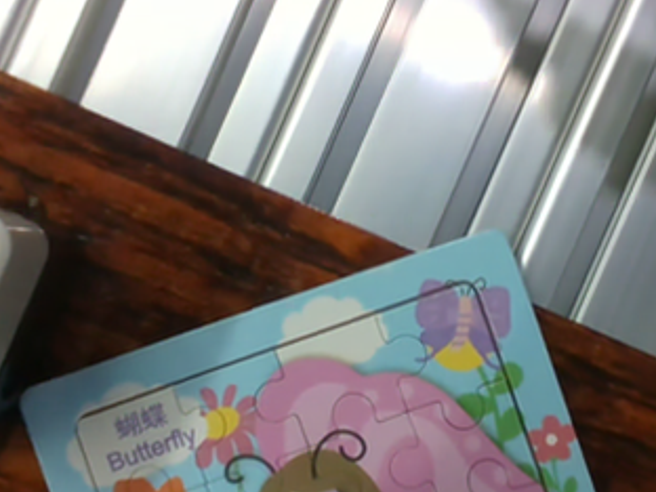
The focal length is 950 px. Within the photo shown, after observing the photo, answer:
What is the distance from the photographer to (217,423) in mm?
272

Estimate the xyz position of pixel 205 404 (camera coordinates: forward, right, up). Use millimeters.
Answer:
(272, -35, -46)

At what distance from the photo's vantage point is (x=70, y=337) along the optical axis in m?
0.277

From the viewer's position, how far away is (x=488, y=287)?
10.84 inches

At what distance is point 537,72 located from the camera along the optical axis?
0.935ft

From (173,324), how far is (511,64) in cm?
12.7

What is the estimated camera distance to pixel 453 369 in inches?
10.77

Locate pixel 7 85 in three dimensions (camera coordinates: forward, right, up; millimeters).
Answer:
(280, -92, 46)

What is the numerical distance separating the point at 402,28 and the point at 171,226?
0.296 feet

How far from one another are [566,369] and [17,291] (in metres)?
0.155

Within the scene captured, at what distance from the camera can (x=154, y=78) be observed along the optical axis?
11.12 inches

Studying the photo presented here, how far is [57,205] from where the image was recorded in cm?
27.8

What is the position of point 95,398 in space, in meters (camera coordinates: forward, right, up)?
(0.272, -0.066, -0.044)

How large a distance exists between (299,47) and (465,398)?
114 mm

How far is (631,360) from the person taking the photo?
0.917ft

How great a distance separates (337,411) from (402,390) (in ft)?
0.065

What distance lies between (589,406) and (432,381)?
0.049m

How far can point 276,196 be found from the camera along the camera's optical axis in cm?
28.0
